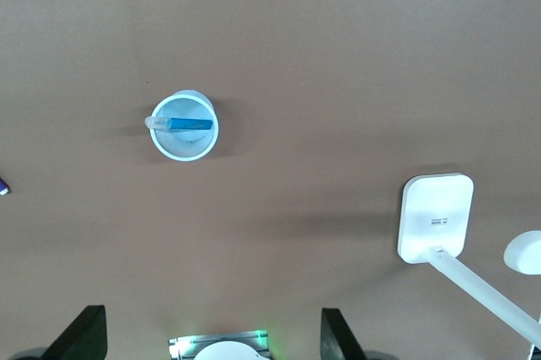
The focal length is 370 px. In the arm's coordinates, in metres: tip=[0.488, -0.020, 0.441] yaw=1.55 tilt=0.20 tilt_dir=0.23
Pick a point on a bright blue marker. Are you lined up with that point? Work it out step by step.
Bright blue marker: pixel (186, 123)
Where the gripper would land: (217, 136)
Error right in the picture ≈ -0.043 m
Error up in the picture ≈ 0.030 m
Picture right, in the arm's axes = (cos(yaw), sin(yaw)) = (cos(1.55), sin(1.55)) = (0.021, 1.000)
Picture up, in the arm's axes = (-sin(yaw), cos(yaw)) = (-1.000, 0.021)
Move = error right · picture right + error up · picture up = -0.043 · (0.021, 1.000) + 0.030 · (-1.000, 0.021) = (-0.031, -0.042) m
New position = tip + move = (0.488, -0.020) + (-0.031, -0.042) = (0.457, -0.062) m
Length of the move = √((-0.031)² + (-0.042)²) = 0.052 m
Lined up (within 0.02 m)? 0.052 ≥ 0.02, so no
